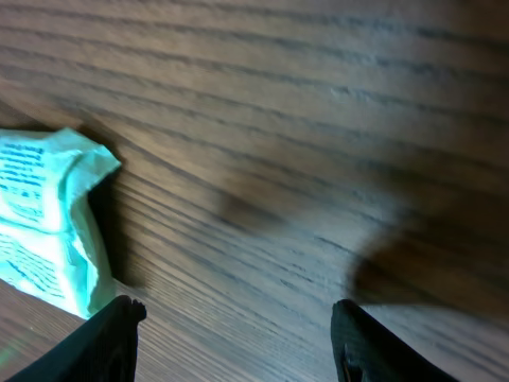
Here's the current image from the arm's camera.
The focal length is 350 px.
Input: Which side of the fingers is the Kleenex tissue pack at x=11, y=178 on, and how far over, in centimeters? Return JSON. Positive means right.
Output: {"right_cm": -7.5}
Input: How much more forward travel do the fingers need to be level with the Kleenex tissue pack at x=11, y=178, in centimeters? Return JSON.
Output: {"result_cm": 2.9}
